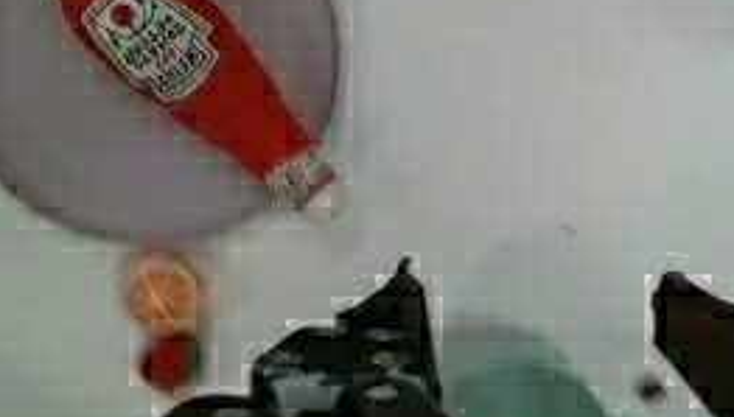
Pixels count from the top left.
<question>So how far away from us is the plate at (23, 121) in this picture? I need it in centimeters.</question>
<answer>~52.8cm</answer>
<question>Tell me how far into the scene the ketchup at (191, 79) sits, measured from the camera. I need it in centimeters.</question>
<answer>~48.6cm</answer>
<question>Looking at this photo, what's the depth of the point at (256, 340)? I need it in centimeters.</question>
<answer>~54.7cm</answer>
